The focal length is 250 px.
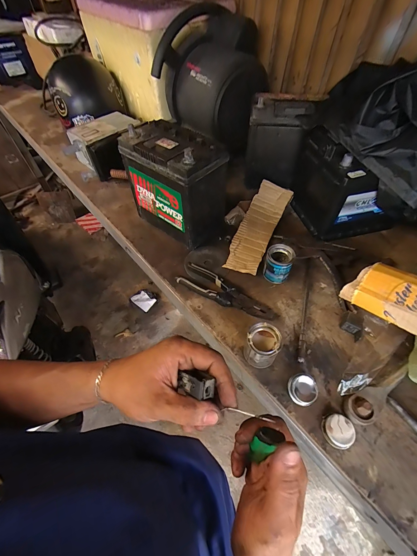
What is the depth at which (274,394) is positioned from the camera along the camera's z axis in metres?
0.40

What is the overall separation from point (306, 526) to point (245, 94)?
1.61 m

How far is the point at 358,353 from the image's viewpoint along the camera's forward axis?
0.43 metres

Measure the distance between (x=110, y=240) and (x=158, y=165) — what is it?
5.790ft

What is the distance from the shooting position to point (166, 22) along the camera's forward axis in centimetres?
68.6

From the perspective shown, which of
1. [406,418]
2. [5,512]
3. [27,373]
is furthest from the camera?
[406,418]

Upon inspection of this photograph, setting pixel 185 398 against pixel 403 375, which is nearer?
pixel 185 398

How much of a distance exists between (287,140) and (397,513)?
720 millimetres

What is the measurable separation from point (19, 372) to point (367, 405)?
0.46 m

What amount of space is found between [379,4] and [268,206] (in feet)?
1.58

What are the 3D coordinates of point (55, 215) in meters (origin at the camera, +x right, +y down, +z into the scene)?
(-1.295, -0.533, 2.120)

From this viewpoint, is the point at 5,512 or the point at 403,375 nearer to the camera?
the point at 5,512

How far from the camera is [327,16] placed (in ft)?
2.05

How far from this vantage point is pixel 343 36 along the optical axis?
624 mm

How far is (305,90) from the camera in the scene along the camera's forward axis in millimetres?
749

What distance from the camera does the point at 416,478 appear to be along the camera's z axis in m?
0.34

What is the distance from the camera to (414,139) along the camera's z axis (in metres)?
0.43

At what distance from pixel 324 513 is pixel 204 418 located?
130.1 centimetres

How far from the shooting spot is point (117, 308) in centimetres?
162.1

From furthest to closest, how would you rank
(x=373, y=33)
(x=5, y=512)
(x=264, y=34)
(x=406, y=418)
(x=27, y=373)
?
(x=264, y=34)
(x=373, y=33)
(x=406, y=418)
(x=27, y=373)
(x=5, y=512)

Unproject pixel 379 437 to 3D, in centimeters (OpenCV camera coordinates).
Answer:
(25.1, 23.3, 36.5)

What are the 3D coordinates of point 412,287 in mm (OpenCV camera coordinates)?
(321, 15, 393)

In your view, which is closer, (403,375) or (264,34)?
(403,375)
